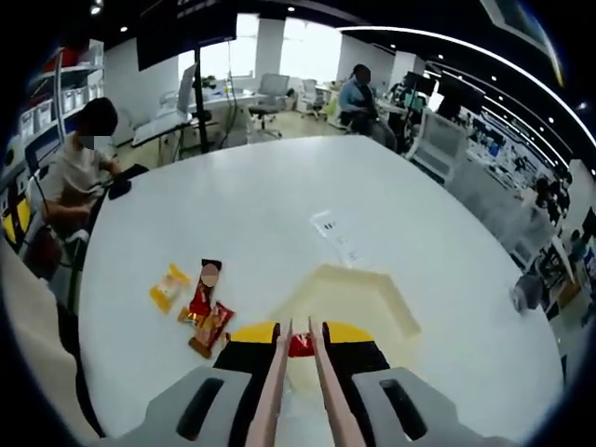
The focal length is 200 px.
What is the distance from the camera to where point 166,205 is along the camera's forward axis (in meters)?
0.40

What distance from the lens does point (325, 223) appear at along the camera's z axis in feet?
1.36

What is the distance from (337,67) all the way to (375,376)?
569.2 cm

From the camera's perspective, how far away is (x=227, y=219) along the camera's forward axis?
0.39 m

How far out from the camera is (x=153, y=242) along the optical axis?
324mm

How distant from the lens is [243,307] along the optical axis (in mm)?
269

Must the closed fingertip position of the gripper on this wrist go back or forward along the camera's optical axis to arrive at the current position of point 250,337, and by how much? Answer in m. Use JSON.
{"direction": "back", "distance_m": 0.047}

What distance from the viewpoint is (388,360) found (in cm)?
21.6

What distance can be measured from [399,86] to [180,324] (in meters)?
4.61

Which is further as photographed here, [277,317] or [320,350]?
[277,317]

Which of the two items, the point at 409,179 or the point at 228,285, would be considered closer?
the point at 228,285

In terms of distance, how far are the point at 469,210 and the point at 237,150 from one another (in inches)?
37.72

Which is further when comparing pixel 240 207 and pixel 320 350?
pixel 240 207

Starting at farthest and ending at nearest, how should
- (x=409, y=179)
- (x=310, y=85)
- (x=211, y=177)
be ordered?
(x=310, y=85) → (x=409, y=179) → (x=211, y=177)

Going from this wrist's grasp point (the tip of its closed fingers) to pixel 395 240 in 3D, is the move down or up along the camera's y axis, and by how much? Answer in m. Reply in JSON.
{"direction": "up", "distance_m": 0.032}

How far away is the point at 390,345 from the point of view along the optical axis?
0.769 feet

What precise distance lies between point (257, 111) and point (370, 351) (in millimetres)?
2672

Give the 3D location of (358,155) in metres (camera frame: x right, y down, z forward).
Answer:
(0.219, -0.285, 0.698)

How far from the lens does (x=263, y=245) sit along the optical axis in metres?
0.36

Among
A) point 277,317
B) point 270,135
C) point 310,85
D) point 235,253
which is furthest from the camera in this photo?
point 310,85

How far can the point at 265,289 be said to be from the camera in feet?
0.97

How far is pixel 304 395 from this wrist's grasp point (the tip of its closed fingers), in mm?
168

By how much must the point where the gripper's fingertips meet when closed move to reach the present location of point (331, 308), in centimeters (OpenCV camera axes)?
(3.2, 6.2, 14.9)

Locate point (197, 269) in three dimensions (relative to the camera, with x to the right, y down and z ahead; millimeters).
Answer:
(-179, 68, 302)

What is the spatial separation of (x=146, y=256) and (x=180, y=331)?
176 mm

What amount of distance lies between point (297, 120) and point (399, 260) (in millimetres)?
3906

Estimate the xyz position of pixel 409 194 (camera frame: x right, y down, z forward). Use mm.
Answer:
(340, -114, 552)
